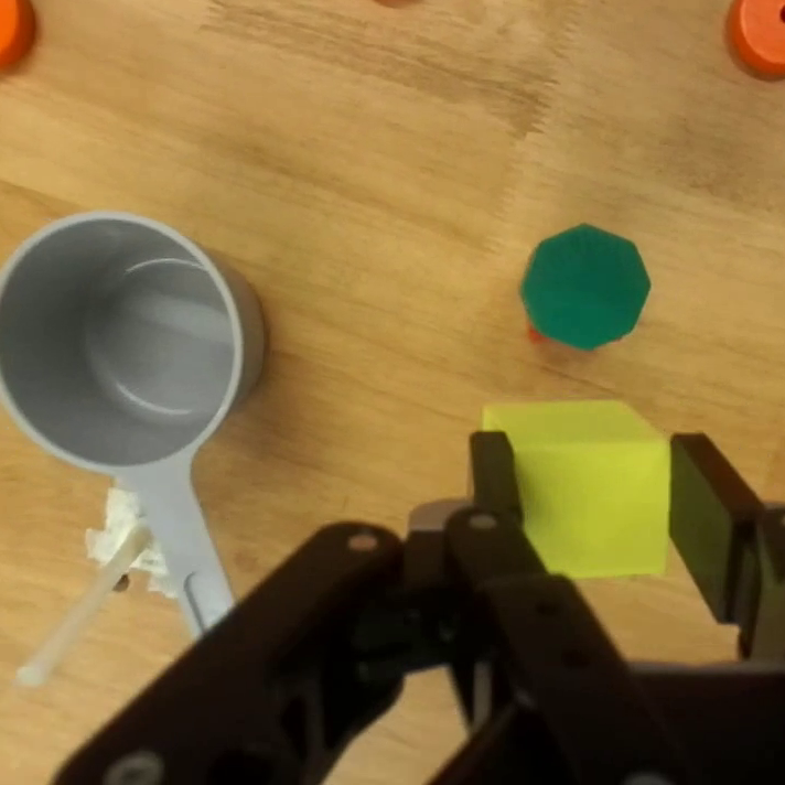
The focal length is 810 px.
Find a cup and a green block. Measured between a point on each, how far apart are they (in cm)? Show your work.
Cup: pixel (127, 340), depth ≈ 32.2 cm
Green block: pixel (588, 279), depth ≈ 25.0 cm
Gap across the image ≈ 17.1 cm
Depth gap = 32.2 - 25.0 = 7.2 cm
Total distance = sqrt(gap across the image^2 + depth gap^2) = sqrt(17.1^2 + 7.2^2) = 18.6 cm
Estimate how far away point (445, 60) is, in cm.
30.7
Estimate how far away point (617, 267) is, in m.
0.249
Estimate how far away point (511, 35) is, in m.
0.306
